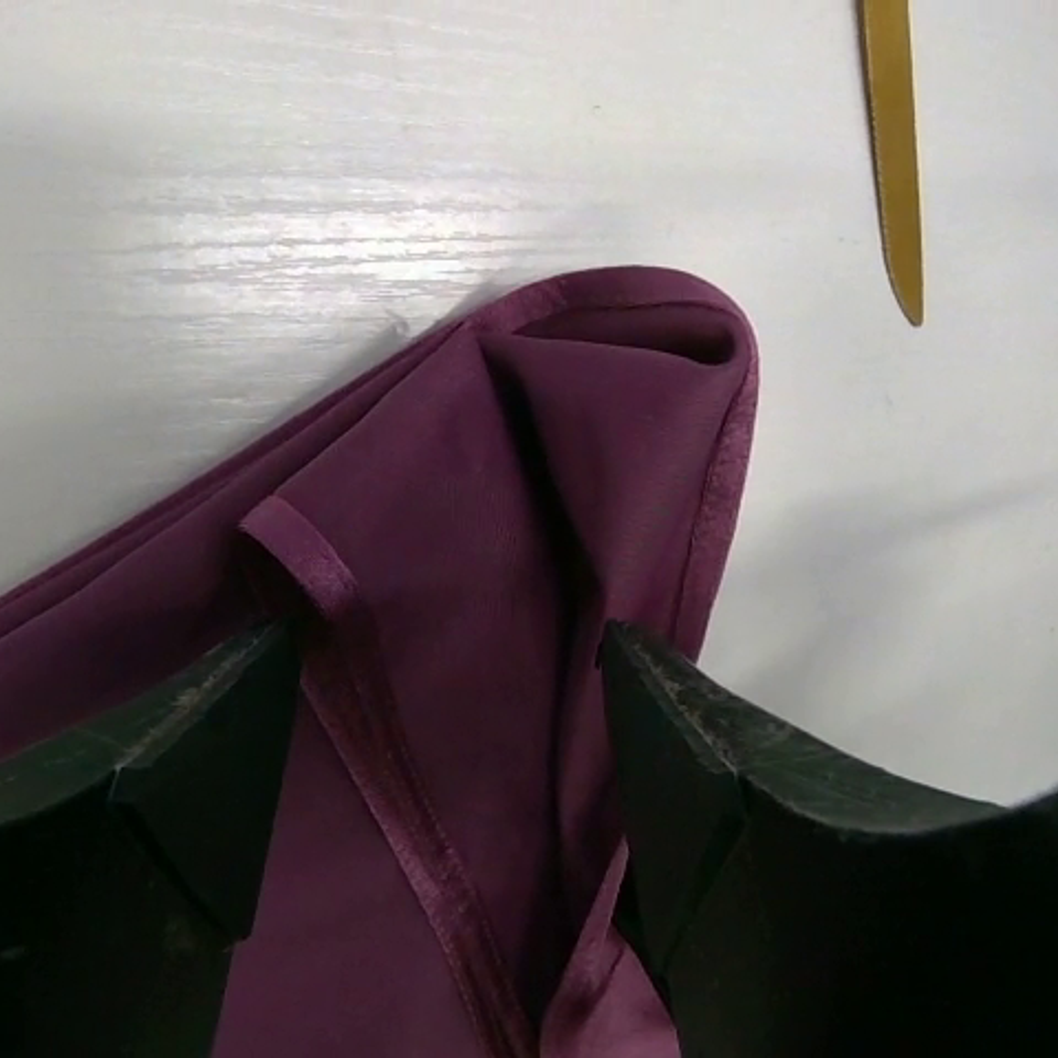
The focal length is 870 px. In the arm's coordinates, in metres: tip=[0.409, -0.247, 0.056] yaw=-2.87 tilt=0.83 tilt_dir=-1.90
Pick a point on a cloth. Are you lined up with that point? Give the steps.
Cloth: pixel (527, 479)
Spot straight below the gripper: (385, 598)
Error right in the picture ~ 0.037 m
Error up in the picture ~ 0.020 m
Picture right, in the arm's axes = (cos(yaw), sin(yaw)) = (cos(-2.87), sin(-2.87)) = (-0.963, -0.268)
Picture up, in the arm's axes = (-sin(yaw), cos(yaw)) = (0.268, -0.963)
Move = error right * picture right + error up * picture up = 0.037 * (-0.963, -0.268) + 0.020 * (0.268, -0.963) = (-0.030, -0.029) m
New position = tip + move = (0.409, -0.247) + (-0.030, -0.029) = (0.379, -0.276) m
Length of the move = sqrt((-0.030)**2 + (-0.029)**2) = 0.042 m
Lined up (within 0.02 m)? 0.042 >= 0.02, so no
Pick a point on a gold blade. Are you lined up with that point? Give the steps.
Gold blade: pixel (884, 82)
Spot straight below the gripper: (385, 598)
Error right in the picture ~ 0.160 m
Error up in the picture ~ 0.117 m
Picture right, in the arm's axes = (cos(yaw), sin(yaw)) = (cos(-2.87), sin(-2.87)) = (-0.963, -0.268)
Picture up, in the arm's axes = (-sin(yaw), cos(yaw)) = (0.268, -0.963)
Move = error right * picture right + error up * picture up = 0.160 * (-0.963, -0.268) + 0.117 * (0.268, -0.963) = (-0.123, -0.156) m
New position = tip + move = (0.409, -0.247) + (-0.123, -0.156) = (0.286, -0.403) m
Length of the move = sqrt((-0.123)**2 + (-0.156)**2) = 0.199 m
Lined up (within 0.02 m)? 0.199 >= 0.02, so no
